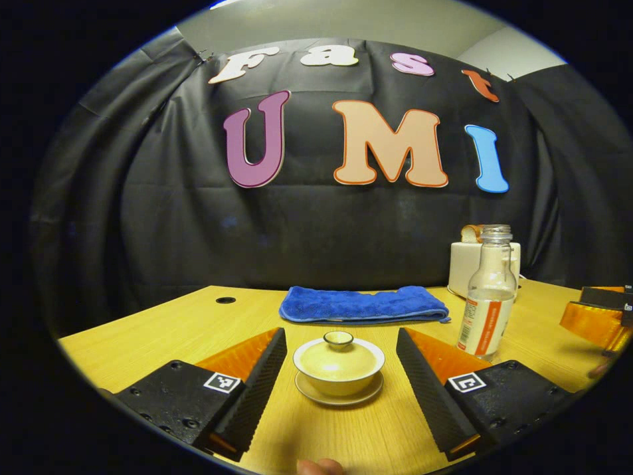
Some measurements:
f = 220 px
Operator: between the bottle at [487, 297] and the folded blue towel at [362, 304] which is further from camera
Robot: The folded blue towel
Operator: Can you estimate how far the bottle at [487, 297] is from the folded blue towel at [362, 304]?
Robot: 260 mm
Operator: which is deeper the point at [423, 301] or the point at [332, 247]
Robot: The point at [332, 247]
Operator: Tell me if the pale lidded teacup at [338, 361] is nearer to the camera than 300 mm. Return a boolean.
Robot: True
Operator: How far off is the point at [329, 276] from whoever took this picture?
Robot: 623 mm
